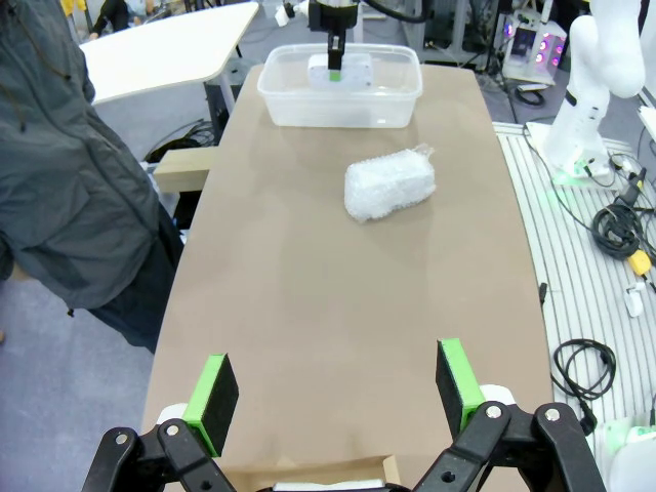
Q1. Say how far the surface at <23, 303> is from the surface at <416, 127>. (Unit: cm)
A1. Estimated: 214.9 cm.

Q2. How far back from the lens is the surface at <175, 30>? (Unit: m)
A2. 1.145 m or so.

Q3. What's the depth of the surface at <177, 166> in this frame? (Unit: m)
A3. About 1.660 m from the camera.

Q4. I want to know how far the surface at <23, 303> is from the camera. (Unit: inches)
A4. Its depth is about 61.7 in.

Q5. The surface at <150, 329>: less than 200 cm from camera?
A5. Yep

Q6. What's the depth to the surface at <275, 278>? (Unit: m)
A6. It's roughly 0.579 m from the lens.

